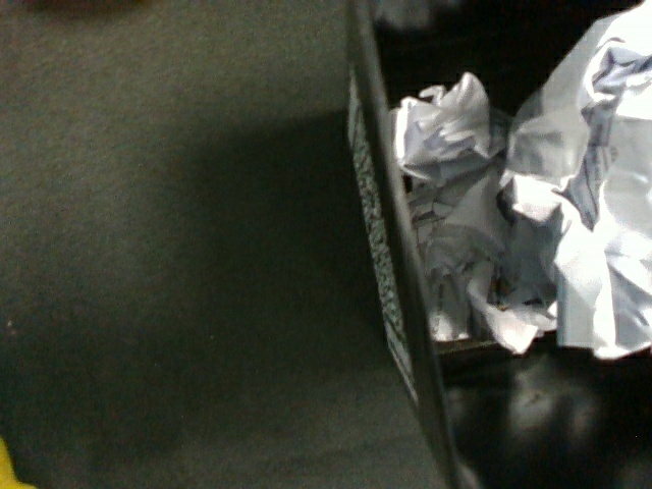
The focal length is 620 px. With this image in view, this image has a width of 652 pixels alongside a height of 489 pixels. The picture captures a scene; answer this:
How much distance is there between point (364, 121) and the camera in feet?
0.387

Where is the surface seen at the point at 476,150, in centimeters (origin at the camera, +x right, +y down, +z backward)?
(3.7, -2.3, -15.2)

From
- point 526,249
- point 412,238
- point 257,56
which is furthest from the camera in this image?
point 257,56

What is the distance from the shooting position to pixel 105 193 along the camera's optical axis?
0.224m

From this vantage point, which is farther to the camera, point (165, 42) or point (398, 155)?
point (165, 42)

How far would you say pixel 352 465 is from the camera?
0.223 m

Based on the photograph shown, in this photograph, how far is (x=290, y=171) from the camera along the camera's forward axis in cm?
22.2

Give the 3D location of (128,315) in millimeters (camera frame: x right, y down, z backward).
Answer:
(-71, 25, -224)

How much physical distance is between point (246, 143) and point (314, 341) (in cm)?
7.6

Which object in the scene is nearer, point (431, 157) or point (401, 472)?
point (431, 157)

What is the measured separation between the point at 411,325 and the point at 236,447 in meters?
0.136

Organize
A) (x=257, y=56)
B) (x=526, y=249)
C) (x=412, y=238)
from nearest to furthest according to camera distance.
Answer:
(x=412, y=238) → (x=526, y=249) → (x=257, y=56)

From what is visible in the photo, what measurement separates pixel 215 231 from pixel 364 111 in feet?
0.398

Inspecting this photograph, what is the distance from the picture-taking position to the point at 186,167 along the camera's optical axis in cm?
22.3

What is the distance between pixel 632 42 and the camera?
0.389 feet

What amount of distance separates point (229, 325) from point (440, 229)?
85 millimetres

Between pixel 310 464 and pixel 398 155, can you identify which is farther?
pixel 310 464

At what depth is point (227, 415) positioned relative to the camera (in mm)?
224

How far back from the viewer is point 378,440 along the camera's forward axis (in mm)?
223

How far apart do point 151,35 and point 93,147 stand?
4.5 centimetres

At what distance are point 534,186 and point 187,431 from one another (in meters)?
0.153

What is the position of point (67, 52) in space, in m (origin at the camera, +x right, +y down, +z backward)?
(-0.093, -0.069, -0.223)

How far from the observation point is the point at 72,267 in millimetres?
224
